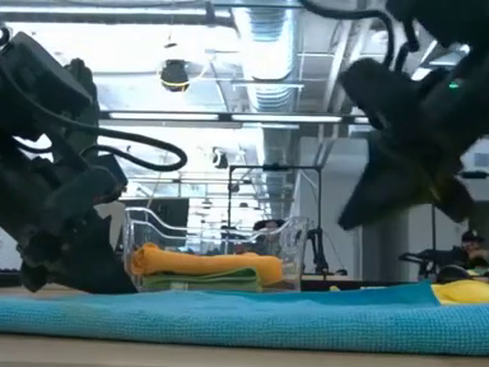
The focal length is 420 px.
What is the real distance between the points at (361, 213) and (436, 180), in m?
0.087
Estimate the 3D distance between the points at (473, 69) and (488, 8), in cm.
4.1
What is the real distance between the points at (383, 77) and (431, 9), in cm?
8.8
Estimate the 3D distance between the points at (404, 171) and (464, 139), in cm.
5.3
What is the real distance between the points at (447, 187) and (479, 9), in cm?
14.0
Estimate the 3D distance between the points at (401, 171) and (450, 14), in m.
0.119
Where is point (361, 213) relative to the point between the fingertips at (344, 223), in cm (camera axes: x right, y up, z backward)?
1.1, 0.8, 1.8
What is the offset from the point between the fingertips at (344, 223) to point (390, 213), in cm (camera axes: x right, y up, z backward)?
3.7, 0.9, 0.9
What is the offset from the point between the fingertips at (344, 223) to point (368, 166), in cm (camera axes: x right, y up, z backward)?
1.7, 4.7, 1.7
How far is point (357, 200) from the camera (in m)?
0.350
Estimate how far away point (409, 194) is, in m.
0.344
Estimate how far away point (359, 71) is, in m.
0.288
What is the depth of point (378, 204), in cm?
34.0
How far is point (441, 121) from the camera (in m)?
0.315
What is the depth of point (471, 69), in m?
0.312
